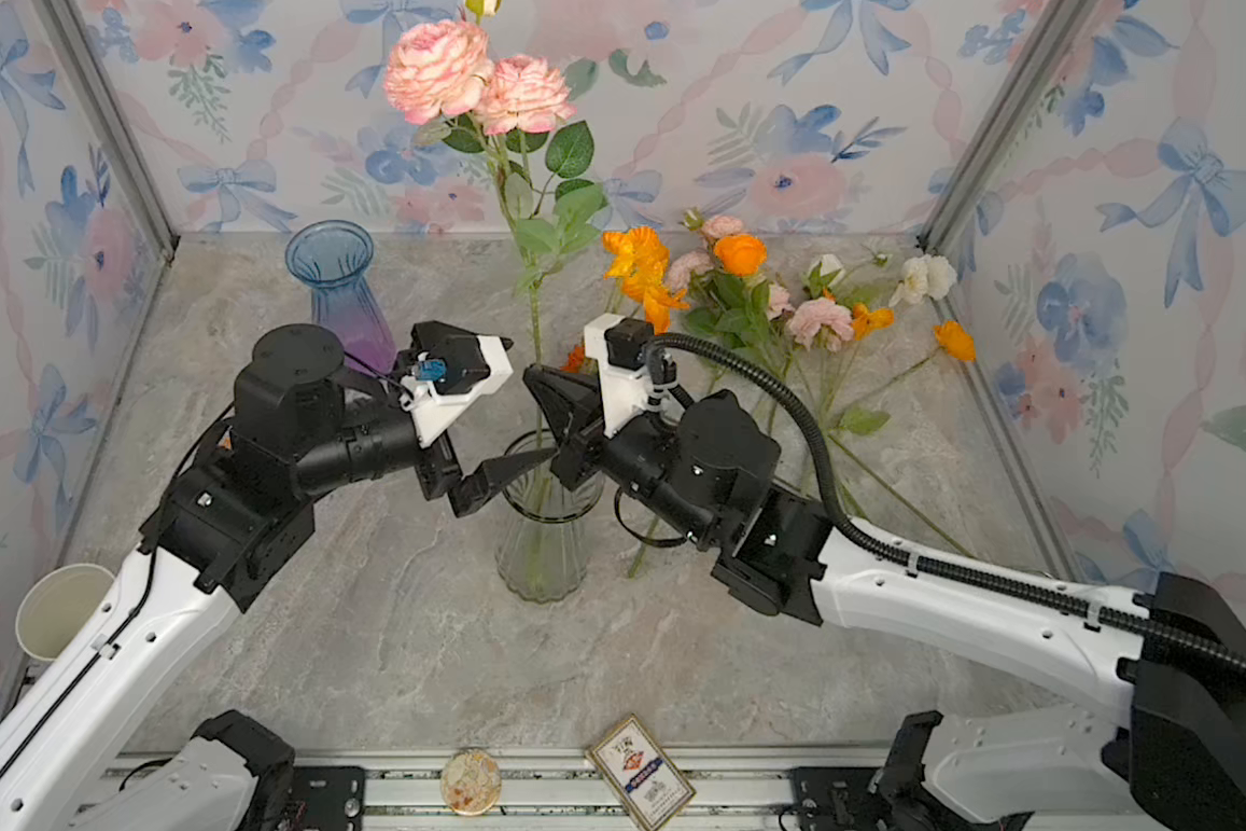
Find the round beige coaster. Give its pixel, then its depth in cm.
(471, 780), 77.5 cm
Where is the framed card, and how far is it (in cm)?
(645, 778), 76.2 cm
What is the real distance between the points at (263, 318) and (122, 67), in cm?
37.0
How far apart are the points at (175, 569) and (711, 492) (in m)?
0.353
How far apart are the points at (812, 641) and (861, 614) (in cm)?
36.1
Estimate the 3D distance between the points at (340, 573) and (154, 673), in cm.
46.9
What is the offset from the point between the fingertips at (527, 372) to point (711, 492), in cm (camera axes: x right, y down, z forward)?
12.5, 7.5, -14.7
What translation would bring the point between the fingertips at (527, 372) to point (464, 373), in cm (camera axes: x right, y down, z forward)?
-4.5, -1.2, -20.5
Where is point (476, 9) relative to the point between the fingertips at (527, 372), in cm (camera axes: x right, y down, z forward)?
-3.8, -24.8, -19.0
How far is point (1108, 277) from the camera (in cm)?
91.8
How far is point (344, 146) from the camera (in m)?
1.140
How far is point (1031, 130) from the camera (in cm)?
105.7
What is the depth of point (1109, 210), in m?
0.921
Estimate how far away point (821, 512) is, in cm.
58.5
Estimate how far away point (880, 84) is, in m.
1.062
